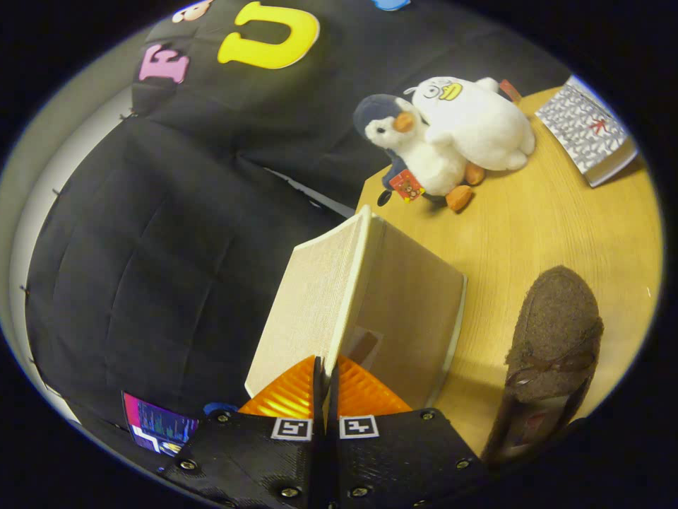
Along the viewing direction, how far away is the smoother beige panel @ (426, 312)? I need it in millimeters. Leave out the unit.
202
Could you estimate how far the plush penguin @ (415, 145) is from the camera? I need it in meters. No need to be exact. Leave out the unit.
0.29
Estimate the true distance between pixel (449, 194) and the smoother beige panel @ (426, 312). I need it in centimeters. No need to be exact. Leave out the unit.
23
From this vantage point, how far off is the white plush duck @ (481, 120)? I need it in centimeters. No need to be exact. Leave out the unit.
20
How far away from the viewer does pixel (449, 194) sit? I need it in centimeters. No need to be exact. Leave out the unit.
32
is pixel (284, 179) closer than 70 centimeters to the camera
No
